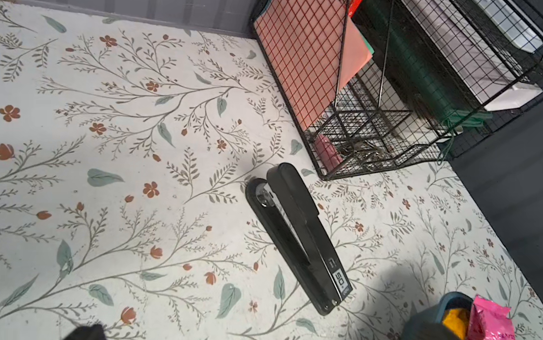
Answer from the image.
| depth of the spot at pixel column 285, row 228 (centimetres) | 38 |
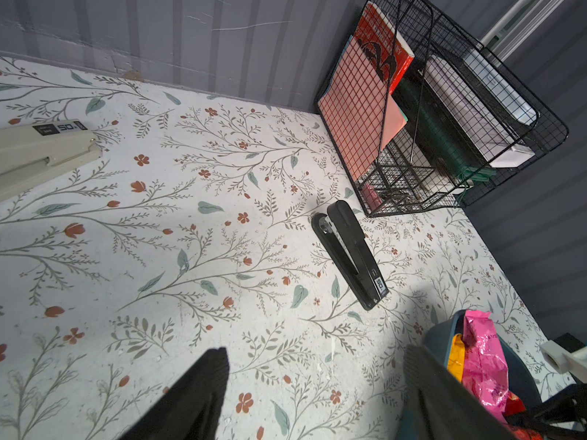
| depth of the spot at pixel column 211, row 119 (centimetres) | 42 |
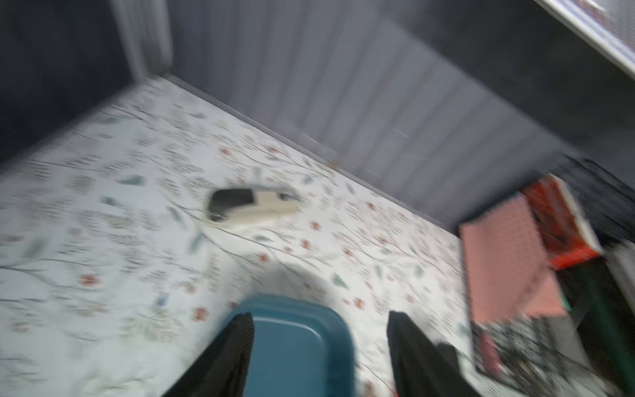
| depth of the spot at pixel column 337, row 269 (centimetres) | 39 |
